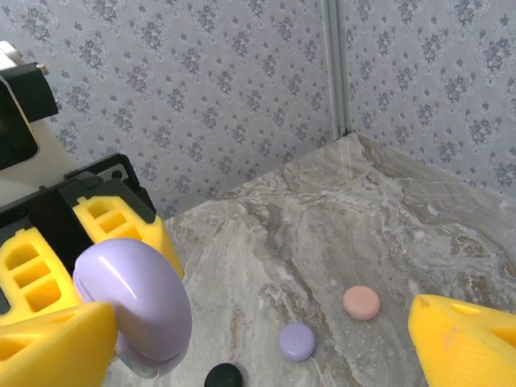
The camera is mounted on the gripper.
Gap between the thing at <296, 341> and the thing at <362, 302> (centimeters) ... 6
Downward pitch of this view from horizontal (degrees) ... 35
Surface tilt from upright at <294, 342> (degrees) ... 86
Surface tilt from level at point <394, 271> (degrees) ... 0
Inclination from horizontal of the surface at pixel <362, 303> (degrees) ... 7
